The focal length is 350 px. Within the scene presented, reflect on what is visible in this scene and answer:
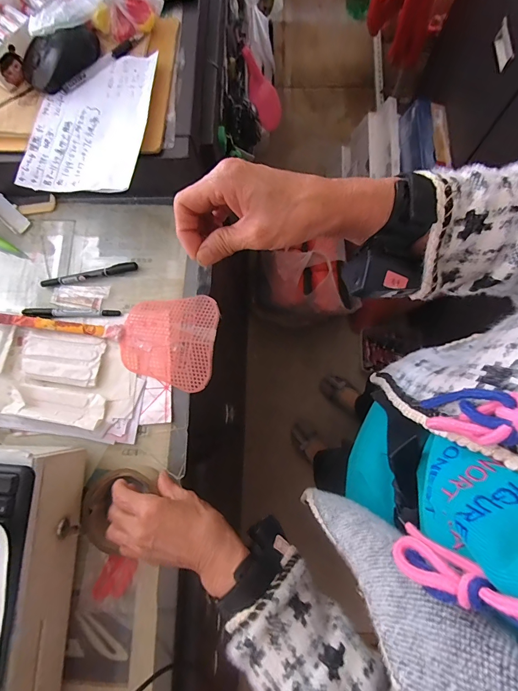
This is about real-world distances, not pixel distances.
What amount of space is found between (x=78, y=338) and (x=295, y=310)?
726 millimetres

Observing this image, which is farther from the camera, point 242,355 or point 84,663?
point 242,355

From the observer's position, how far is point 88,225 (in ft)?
1.737

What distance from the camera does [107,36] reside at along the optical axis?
1.570 ft

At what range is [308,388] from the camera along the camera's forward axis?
4.157 feet

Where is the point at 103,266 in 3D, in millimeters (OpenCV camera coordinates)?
(-226, -114, 510)

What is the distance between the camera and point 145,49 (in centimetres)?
48.1

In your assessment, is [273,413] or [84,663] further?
[273,413]

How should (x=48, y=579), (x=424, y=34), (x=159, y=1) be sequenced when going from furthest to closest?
(x=424, y=34)
(x=159, y=1)
(x=48, y=579)

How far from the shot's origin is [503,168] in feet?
0.914

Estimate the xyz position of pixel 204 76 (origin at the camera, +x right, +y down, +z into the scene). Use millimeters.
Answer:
(-79, -386, 505)

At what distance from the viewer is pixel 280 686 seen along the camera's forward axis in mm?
280

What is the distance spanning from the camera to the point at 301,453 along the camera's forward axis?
1212mm

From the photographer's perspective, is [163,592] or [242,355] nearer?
[163,592]

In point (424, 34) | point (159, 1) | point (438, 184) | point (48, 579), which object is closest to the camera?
point (438, 184)

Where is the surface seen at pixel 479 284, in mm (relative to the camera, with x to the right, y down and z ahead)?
(190, -52, 302)

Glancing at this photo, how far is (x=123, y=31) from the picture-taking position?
0.471 metres

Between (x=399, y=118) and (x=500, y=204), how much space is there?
913mm

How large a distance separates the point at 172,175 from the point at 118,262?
149 millimetres

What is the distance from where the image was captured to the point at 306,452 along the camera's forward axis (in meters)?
1.151

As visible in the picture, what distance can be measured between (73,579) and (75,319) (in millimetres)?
326

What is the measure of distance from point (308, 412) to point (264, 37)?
107.7 cm

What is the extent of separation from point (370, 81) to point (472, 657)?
6.254ft
